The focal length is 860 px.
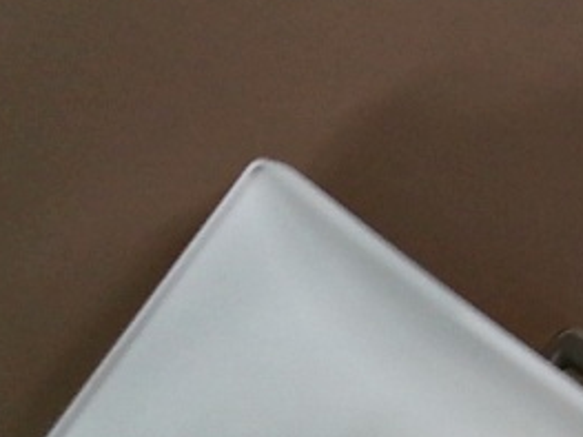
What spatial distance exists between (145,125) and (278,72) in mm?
59

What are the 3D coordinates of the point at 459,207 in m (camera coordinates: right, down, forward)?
(0.078, -0.005, 0.390)

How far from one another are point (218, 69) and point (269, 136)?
0.03 m

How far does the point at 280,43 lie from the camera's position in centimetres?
37.1

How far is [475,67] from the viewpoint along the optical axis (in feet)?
1.24

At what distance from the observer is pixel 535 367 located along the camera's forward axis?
29.9 cm

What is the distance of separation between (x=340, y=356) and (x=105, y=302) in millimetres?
121

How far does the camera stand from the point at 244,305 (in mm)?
313

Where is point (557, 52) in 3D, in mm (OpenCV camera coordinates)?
(120, -76, 376)

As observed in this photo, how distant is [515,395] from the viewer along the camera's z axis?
0.32 m

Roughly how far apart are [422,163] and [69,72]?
150mm

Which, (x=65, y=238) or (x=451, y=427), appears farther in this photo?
(x=65, y=238)

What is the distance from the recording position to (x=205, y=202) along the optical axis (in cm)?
38.5

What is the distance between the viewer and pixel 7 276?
1.267 ft

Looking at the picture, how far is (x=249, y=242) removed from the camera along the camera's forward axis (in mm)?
308

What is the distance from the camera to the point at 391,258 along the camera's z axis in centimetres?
31.1

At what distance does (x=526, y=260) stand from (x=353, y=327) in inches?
4.70

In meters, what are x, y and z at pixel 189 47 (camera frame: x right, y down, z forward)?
(-0.040, -0.070, 0.370)

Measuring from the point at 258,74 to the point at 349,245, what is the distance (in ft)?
0.33

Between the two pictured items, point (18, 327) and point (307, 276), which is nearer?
point (307, 276)
